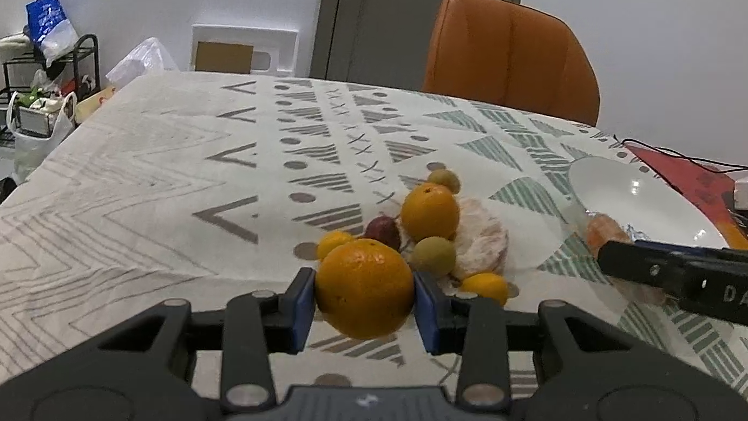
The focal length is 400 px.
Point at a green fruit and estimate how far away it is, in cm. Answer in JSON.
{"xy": [432, 256], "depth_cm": 23.9}
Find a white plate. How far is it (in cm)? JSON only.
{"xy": [612, 188], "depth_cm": 37.4}
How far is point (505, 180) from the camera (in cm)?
36.2
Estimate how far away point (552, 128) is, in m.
0.556
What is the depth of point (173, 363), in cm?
7.0
